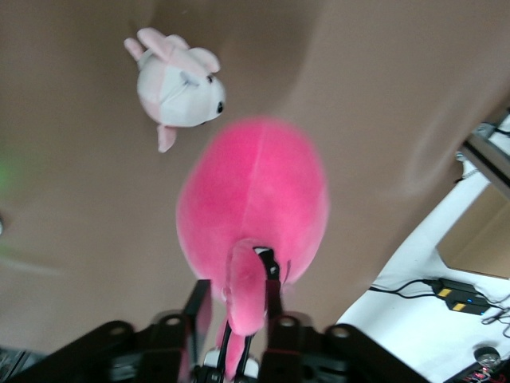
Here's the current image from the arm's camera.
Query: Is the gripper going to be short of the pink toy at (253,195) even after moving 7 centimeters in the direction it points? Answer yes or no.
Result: No
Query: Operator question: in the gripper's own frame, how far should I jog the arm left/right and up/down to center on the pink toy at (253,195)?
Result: Right: 0.8 centimeters, then up: 5.9 centimeters
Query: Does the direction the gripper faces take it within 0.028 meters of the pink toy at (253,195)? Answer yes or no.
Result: No
